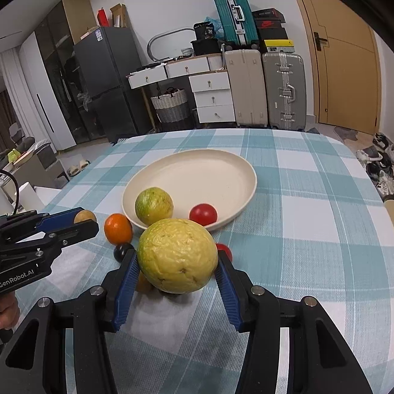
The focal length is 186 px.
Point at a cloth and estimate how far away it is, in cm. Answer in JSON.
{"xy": [304, 212], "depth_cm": 20.0}
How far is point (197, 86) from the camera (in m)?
1.362
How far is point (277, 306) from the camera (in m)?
0.062
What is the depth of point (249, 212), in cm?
22.7
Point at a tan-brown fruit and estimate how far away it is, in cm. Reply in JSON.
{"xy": [84, 217], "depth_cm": 17.5}
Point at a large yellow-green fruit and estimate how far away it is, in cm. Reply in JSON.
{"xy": [177, 260], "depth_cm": 9.3}
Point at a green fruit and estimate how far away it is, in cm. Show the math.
Location: (154, 206)
Edge pixels: (135, 212), (171, 198)
Size in the image = √((171 - 135)² + (212 - 198)²) = 39 px
Real size ≈ 4.6 cm
Distance = focal length · real size / size in the image = 186 · 4.6 / 39 = 21.9 cm
